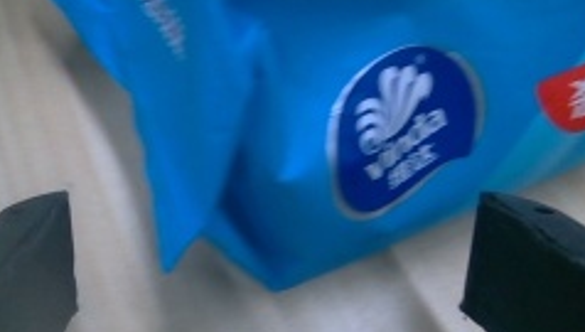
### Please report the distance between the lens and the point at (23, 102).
0.150m

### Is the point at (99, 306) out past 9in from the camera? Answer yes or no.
no

